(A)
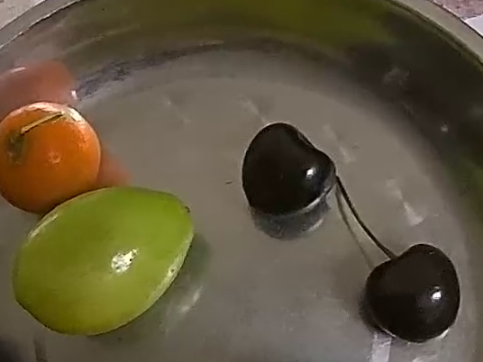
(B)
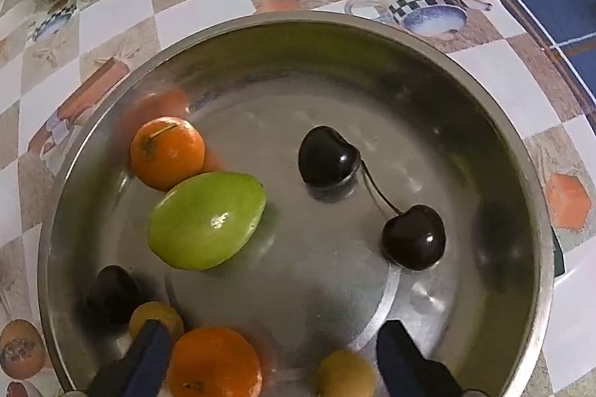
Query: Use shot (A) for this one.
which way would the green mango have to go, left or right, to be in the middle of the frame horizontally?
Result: right
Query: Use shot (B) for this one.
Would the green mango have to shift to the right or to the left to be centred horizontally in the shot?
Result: right
